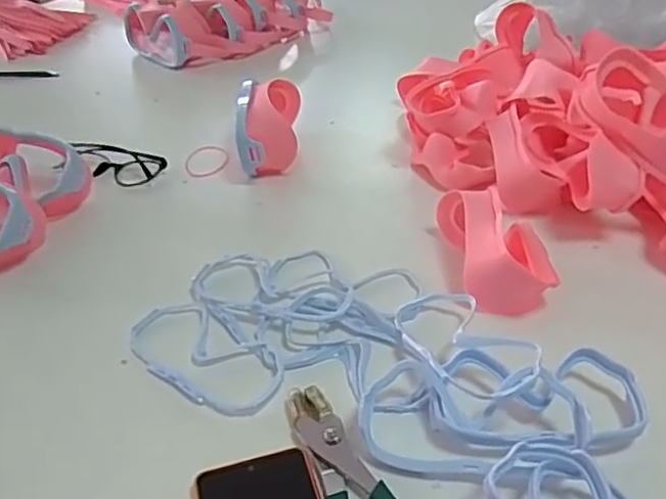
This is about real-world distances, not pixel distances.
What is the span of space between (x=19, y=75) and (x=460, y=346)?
87.3cm

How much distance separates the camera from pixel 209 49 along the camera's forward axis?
3.360ft

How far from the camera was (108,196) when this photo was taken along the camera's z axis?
731 mm

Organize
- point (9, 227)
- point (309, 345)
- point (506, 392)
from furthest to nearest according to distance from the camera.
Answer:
point (9, 227) > point (309, 345) > point (506, 392)

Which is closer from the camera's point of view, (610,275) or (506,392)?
(506,392)

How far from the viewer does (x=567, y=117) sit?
2.216ft

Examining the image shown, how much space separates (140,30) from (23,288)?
1.824 ft

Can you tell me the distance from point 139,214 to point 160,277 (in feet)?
0.307

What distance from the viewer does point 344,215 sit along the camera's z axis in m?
0.755

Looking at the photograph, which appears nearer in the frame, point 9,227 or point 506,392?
point 506,392

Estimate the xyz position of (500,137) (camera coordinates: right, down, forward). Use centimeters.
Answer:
(17.9, -11.9, 69.0)

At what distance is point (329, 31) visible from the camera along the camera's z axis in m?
1.149

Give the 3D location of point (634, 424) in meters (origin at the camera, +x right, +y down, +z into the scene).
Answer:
(0.213, 0.124, 0.455)

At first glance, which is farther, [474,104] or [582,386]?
[474,104]

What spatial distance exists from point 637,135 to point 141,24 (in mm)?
764

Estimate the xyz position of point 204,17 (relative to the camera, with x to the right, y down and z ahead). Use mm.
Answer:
(-202, -364, 1025)

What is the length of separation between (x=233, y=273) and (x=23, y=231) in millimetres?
201

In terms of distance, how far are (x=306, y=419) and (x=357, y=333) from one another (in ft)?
0.332

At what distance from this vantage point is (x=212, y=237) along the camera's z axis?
689mm

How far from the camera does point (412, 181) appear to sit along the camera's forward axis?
77.5cm

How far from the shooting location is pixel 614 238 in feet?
2.106

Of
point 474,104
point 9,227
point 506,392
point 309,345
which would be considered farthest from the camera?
point 474,104

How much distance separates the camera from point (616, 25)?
886mm
